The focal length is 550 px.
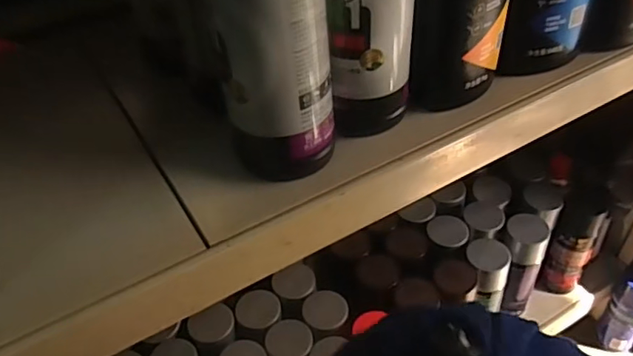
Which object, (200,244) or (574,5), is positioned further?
(574,5)

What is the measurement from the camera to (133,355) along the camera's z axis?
0.702m

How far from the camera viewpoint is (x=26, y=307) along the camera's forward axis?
0.366m

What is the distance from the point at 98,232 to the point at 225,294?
10.3 cm

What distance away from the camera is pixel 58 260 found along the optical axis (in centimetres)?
38.8

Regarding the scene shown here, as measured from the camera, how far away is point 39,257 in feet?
1.278

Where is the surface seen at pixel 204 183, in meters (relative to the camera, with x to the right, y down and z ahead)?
(-0.089, 0.004, 0.441)

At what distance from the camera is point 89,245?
15.63 inches

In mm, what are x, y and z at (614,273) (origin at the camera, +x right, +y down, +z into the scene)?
(544, 174, 1009)

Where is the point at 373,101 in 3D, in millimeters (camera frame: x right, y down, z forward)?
(48, -63, 461)

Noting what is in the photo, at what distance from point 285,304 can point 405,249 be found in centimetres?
19.4

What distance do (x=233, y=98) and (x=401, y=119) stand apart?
15.8 cm

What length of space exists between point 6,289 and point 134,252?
3.42 inches

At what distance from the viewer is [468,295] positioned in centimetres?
77.3

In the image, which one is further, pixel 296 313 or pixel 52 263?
pixel 296 313

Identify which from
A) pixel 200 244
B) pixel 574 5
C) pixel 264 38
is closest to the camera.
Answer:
pixel 264 38

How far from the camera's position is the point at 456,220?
0.847 metres

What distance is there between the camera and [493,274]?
0.805 meters

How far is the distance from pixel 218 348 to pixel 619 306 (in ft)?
2.310

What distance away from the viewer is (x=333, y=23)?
1.340 ft

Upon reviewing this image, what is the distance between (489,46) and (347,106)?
13.2 cm

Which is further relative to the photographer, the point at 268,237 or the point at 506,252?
the point at 506,252

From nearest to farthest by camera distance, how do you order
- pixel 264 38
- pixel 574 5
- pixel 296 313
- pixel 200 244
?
pixel 264 38 < pixel 200 244 < pixel 574 5 < pixel 296 313
